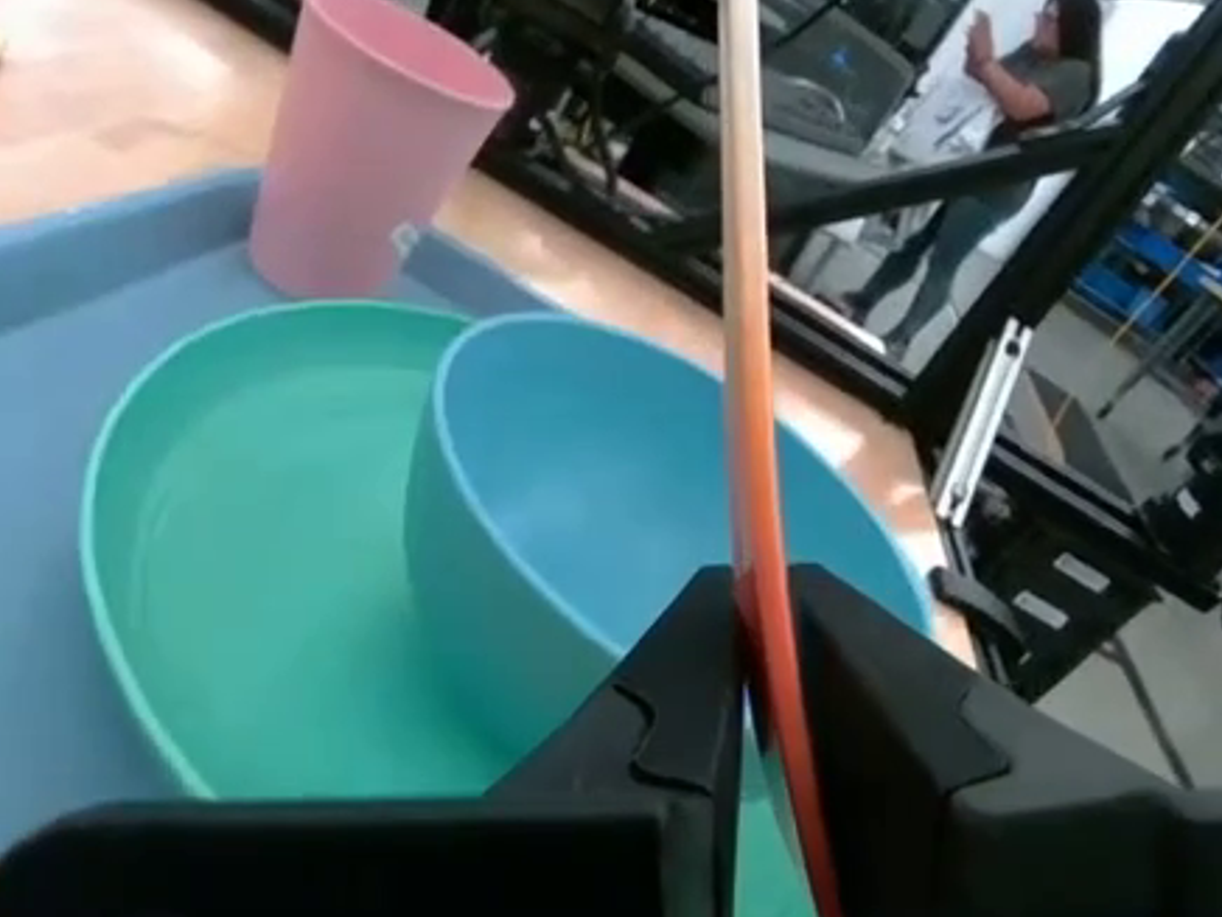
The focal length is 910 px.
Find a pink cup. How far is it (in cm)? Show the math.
Position in the image: (396, 99)
Edge pixels: (276, 130), (459, 170)
Apparent size = sqrt((459 - 276)**2 + (170 - 130)**2) = 187 px
True size ~ 6.8 cm
Distance = focal length * true size / apparent size = 910 * 6.8 / 187 = 33.1 cm
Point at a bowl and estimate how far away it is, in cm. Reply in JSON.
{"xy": [570, 480], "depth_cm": 29.9}
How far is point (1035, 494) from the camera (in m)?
0.678
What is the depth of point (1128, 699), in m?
2.534
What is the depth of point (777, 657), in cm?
8.4
